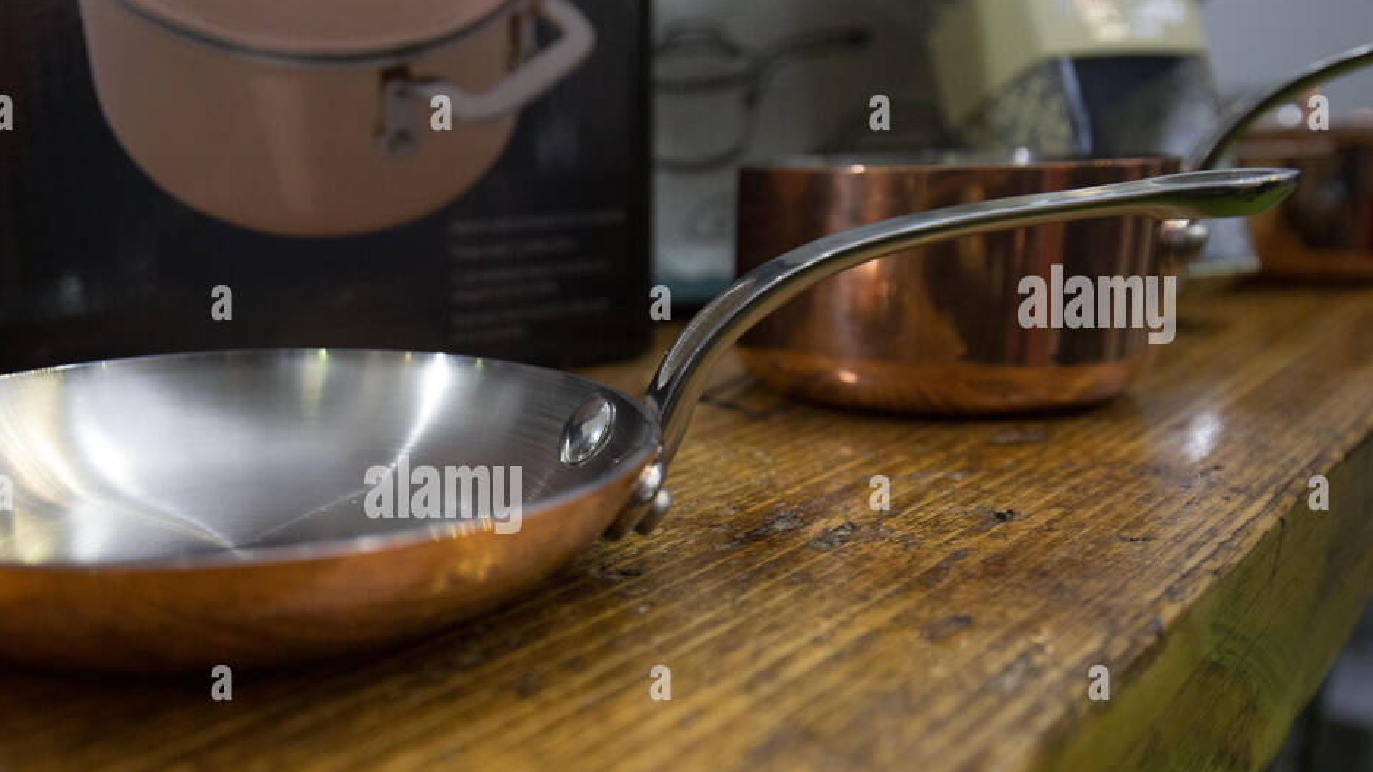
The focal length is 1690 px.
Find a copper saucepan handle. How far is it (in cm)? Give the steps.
Position in the image: (899, 237)
Edges: (649, 386), (1293, 174)
Apparent span = sqrt((1293 - 649)**2 + (386 - 174)**2) = 678 px
Physical span ~ 15.8 cm
Depth = focal length * physical span / apparent span = 1690 * 15.8 / 678 = 39.4 cm
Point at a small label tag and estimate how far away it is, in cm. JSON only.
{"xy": [1062, 19], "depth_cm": 63.1}
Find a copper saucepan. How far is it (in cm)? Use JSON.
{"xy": [288, 478], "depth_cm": 41.5}
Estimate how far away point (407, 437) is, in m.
0.419
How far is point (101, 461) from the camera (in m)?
0.414
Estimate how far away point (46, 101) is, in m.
0.473
